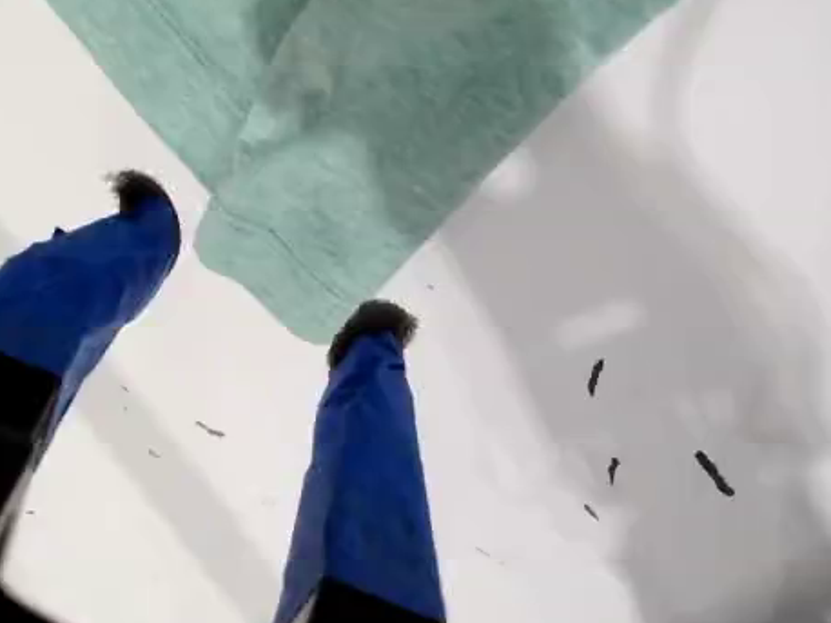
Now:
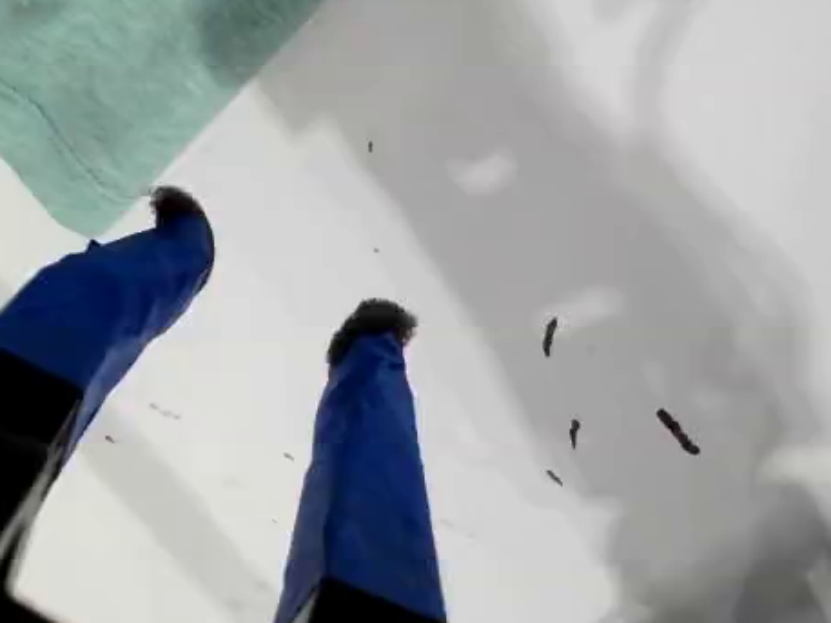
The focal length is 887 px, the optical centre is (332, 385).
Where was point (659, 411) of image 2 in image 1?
[697, 452]
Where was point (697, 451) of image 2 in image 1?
[732, 493]
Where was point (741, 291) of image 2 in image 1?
[781, 343]
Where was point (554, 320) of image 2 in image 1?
[600, 361]
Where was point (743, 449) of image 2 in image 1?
[774, 493]
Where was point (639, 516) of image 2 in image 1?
[669, 552]
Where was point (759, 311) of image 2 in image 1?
[797, 362]
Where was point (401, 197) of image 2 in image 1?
[458, 238]
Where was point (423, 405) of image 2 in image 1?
[463, 435]
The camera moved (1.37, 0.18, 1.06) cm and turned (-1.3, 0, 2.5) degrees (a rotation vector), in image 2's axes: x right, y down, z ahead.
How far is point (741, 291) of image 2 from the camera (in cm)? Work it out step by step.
Same point in image 1: (781, 343)
Lens distortion: small
Without the rotation = (781, 343) rotated by (1.3, 0, -2.5) degrees = (779, 303)
Disparity in x = 779 − 741 = 38 px
Pixels from centre = 779 − 332 = 447 px
Depth = (focal length × move right − pixels from centre × move ahead) ÷ disparity = (887 × 1.37 − 447 × 1.06) ÷ 38 = (1215.19 − 473.82) ÷ 38 = 741.37 ÷ 38 = 19.5 cm
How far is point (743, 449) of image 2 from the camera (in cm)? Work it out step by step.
Same point in image 1: (774, 493)
Lens distortion: small
Without the rotation = (774, 493) rotated by (1.3, 0, -2.5) degrees = (777, 453)
Disparity in x = 777 − 743 = 34 px
Pixels from centre = 777 − 332 = 445 px
Depth = (focal length × move right − pixels from centre × move ahead) ÷ disparity = (887 × 1.37 − 445 × 1.06) ÷ 34 = (1215.19 − 471.7) ÷ 34 = 743.49 ÷ 34 = 21.9 cm
